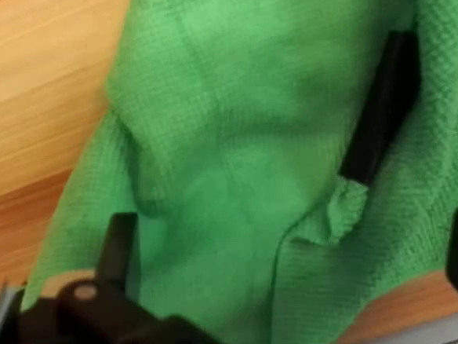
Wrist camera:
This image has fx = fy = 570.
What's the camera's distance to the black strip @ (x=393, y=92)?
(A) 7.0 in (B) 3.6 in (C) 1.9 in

A

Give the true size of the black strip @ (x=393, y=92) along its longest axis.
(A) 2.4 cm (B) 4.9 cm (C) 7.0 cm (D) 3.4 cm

B

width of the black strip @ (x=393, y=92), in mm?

13 mm.

